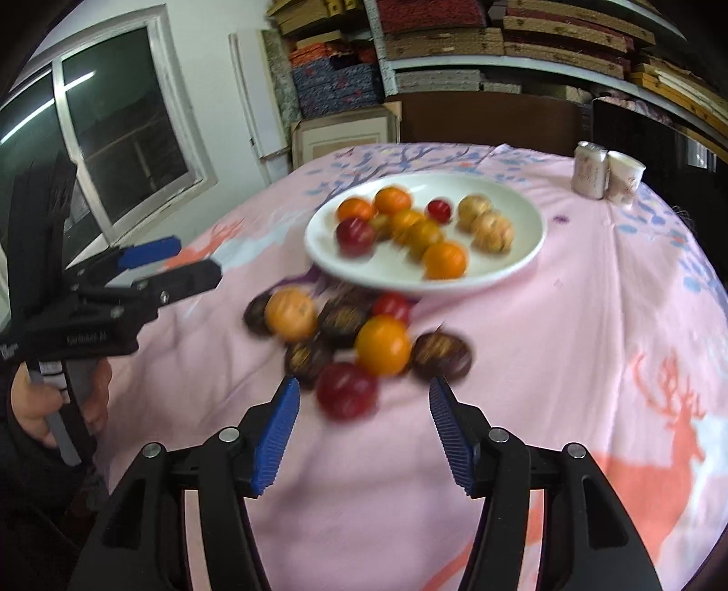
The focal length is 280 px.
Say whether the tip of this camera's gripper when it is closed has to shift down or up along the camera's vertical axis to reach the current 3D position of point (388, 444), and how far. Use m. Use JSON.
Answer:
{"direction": "down", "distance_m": 0.042}

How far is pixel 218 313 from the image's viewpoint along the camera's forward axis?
0.271 m

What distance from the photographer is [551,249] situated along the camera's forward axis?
0.820ft

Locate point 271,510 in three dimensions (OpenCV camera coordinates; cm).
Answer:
(-5.5, 11.6, 12.5)

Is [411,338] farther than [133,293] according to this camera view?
Yes

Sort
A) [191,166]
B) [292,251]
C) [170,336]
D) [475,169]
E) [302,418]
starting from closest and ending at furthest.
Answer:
[302,418] < [170,336] < [292,251] < [475,169] < [191,166]

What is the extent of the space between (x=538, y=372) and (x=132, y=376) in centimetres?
37.6

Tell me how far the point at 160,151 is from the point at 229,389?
4.954 feet

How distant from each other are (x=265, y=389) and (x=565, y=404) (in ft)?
0.689

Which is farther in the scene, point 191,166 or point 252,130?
point 252,130

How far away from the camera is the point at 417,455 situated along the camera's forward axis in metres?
0.143

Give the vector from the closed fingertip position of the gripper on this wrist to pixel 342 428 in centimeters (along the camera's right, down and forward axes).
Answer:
(-1.6, 3.7, 3.4)

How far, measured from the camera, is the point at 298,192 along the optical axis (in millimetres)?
488

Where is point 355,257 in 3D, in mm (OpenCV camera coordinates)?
(-11, -53, 282)

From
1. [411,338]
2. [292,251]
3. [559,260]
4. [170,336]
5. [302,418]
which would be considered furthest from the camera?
[292,251]

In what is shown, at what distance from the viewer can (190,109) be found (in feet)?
2.878

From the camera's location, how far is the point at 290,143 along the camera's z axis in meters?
1.412

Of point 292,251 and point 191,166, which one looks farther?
point 191,166

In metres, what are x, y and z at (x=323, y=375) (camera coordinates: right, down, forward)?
(-0.025, 0.038, 0.160)

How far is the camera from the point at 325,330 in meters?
0.205

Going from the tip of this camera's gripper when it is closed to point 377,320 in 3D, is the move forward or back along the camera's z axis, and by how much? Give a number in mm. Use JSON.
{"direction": "forward", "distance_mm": 50}

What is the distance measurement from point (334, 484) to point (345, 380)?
0.204 ft

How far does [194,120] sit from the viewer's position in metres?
0.919

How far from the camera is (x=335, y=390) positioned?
0.501ft

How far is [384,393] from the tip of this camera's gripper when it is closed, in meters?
0.053

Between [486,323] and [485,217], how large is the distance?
0.106 m

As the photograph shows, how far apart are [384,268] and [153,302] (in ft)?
0.651
